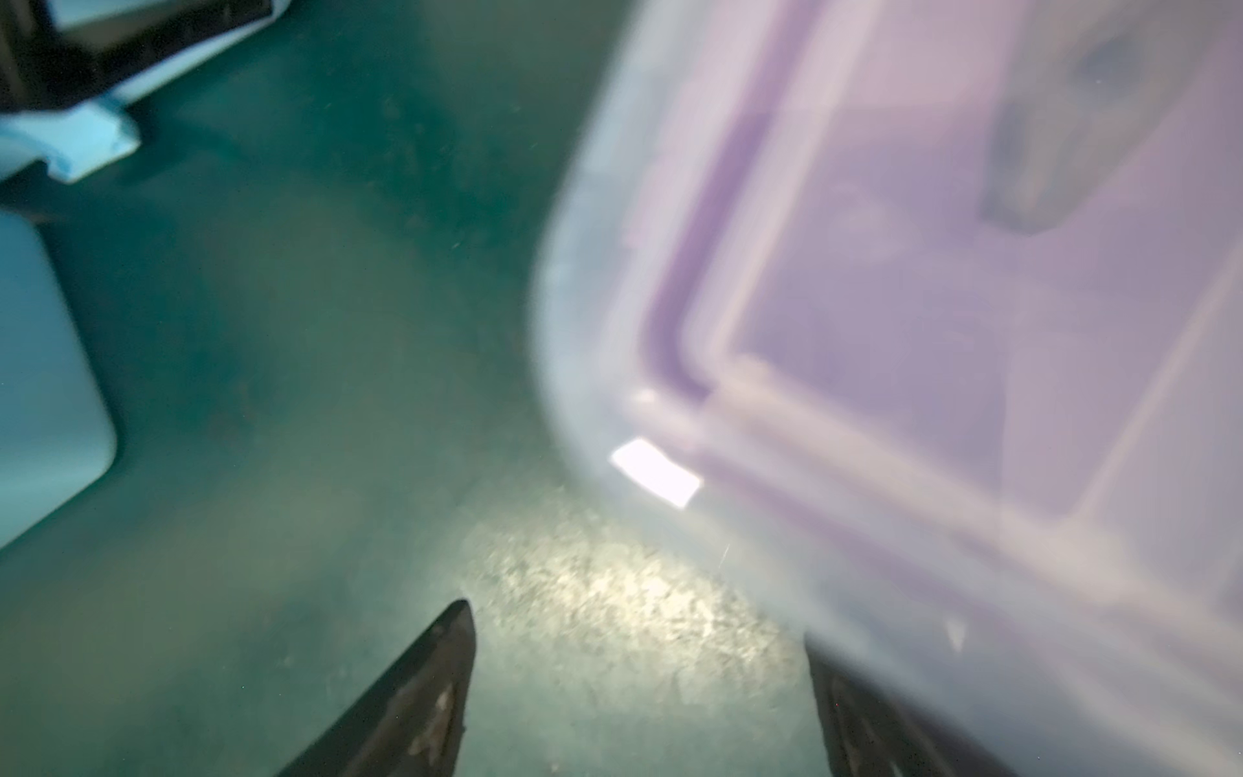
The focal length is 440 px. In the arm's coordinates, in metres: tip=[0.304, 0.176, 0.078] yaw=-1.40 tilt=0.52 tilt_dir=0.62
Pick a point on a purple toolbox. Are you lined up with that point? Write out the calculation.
Purple toolbox: at (941, 303)
Where the gripper would land: (670, 530)
Error right in the image ≈ 0.086 m
Error up in the image ≈ 0.076 m
Image right, in the arm's axes = (cos(yaw), sin(yaw)) = (cos(-1.40), sin(-1.40)) = (0.170, -0.985)
Image up, in the arm's axes = (-sin(yaw), cos(yaw)) = (0.985, 0.170)
Move = error right × image right + error up × image up = 0.086 × (0.170, -0.985) + 0.076 × (0.985, 0.170) = (0.089, -0.072) m
New position = tip + move = (0.304, 0.176) + (0.089, -0.072) = (0.393, 0.104) m
Length of the move = √(0.089² + (-0.072)²) = 0.114 m
Lined up (within 0.02 m)? 0.114 ≥ 0.02, so no
